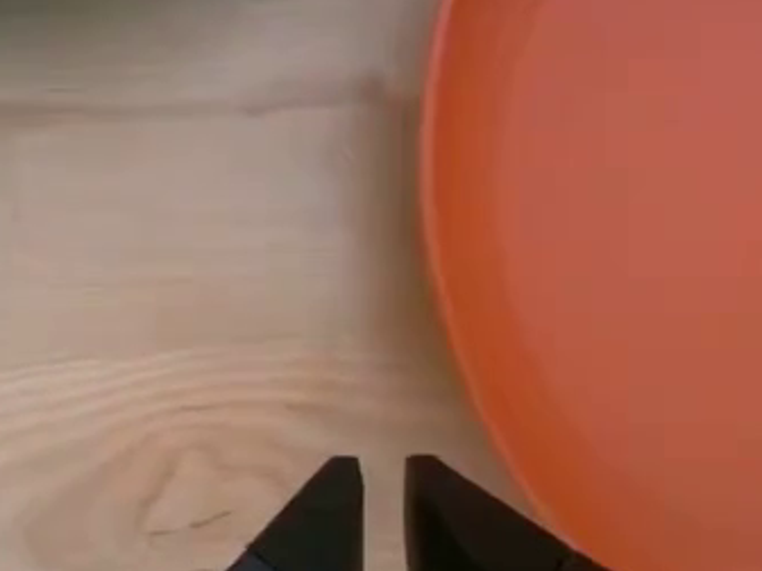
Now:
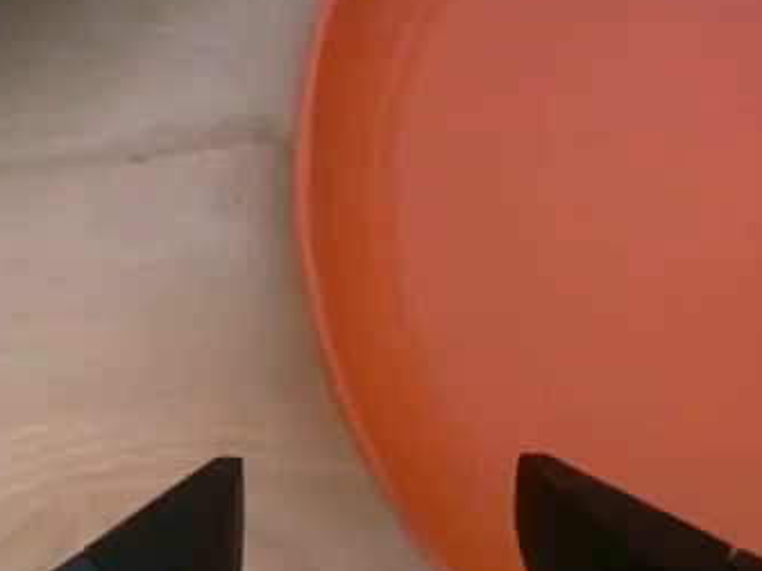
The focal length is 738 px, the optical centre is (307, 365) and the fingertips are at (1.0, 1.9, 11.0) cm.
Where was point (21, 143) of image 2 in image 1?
[146, 91]
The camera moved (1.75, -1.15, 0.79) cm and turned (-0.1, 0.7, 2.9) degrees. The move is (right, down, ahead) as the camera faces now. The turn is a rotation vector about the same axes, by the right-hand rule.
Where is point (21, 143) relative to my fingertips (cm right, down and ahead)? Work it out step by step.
In image 1: (146, 91)
Lens distortion: small
With the camera's turn undone = (146, 91) rotated by (0.1, -0.7, -2.9) degrees = (123, 98)
Parallax in x = 123 - 21 = 102 px
Pixels from centre = 123 - 307 = -184 px
Depth = (focal length * move right - pixels from centre * move ahead) / parallax = (738 * 1.75 - (-184) * 0.79) / 102 = (1291.5 - (-145.36)) / 102 = 1436.86 / 102 = 14.1 cm
Right of the camera = (x - centre x) * depth / focal length = (21 - 307) * 14.1 / 738 = -5.5 cm
Down from the camera = (y - centre y) * depth / focal length = (143 - 365) * 14.1 / 738 = -4.2 cm
Offset = (right, down, depth) - fingertips = (-5.5, -4.2, 14.1) - (1.0, 1.9, 11.0) = (-6.5, -6.1, 3.1) cm
Between the fingers? no
